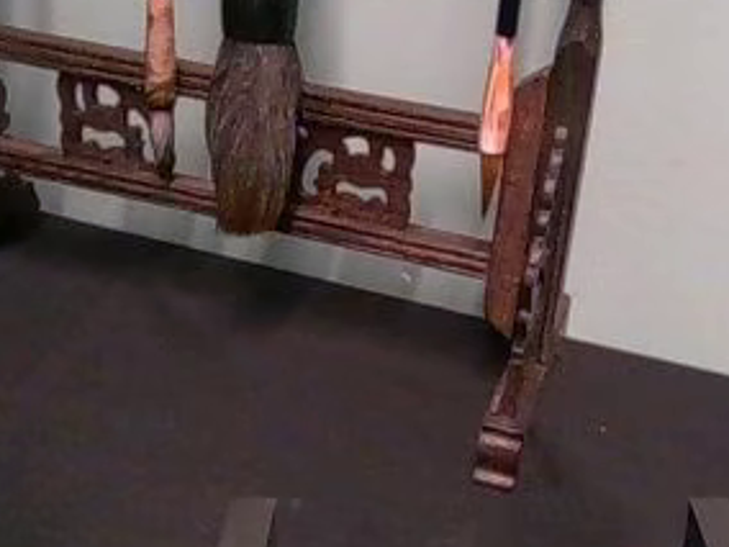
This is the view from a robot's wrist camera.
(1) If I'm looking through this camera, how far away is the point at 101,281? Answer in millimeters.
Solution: 436 millimeters
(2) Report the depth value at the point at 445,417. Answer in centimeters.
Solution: 36.2 centimeters
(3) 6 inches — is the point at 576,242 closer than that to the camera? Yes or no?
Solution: No
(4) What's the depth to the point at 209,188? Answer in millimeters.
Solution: 378 millimeters
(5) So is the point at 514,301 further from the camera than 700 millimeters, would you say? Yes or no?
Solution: No
